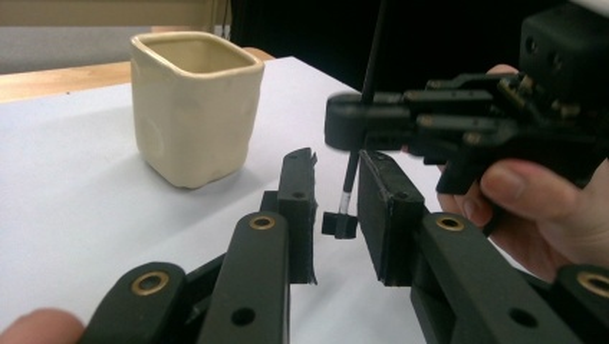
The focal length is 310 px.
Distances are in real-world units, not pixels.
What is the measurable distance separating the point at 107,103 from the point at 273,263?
35.9 centimetres

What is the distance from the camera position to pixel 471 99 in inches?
6.48

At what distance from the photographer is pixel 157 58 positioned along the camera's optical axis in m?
0.21

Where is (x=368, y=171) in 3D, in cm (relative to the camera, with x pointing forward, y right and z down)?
(9.7, 2.0, 0.0)

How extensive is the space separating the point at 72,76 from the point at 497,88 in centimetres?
47.2

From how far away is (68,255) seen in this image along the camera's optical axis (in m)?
0.20

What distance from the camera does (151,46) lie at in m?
0.24

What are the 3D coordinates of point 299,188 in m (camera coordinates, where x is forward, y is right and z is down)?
(0.085, -0.001, 0.005)

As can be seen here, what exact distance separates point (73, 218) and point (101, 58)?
2.01m

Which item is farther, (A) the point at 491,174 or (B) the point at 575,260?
(B) the point at 575,260

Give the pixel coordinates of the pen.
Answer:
[356, 154]

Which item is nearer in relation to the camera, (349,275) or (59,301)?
(59,301)

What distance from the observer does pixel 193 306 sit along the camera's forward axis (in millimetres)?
62

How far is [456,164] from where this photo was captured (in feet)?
0.52

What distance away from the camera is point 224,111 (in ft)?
0.78

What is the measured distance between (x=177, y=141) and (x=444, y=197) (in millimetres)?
197

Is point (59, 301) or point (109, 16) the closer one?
point (59, 301)

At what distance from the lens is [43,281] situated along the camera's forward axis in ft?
0.61
